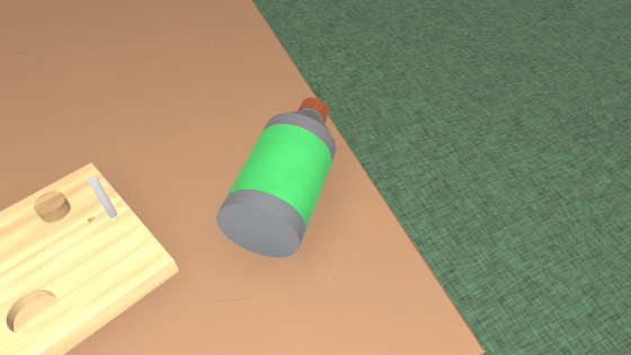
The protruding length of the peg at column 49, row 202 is 1.2cm.
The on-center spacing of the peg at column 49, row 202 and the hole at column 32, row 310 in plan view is 9.0cm.
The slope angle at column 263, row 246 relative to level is 90 deg.
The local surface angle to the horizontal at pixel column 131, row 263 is 0 deg.
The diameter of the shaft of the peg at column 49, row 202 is 2.4cm.
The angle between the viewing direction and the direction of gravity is 40 deg.
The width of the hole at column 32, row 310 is 3.3cm.
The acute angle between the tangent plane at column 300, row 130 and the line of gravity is 76 deg.
